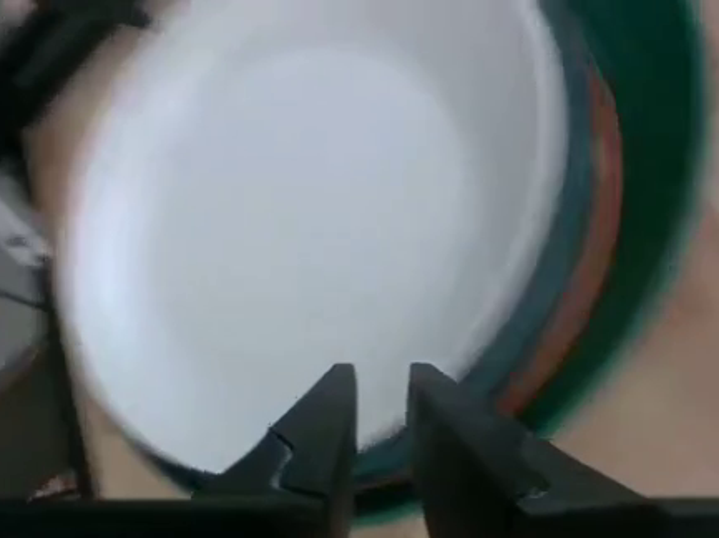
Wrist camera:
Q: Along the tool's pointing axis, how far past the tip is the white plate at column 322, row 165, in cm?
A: 7.8 cm
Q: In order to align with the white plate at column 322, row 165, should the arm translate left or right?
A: Left
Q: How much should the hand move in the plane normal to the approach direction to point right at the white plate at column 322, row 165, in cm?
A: Left by 1.8 cm, then up by 3.4 cm
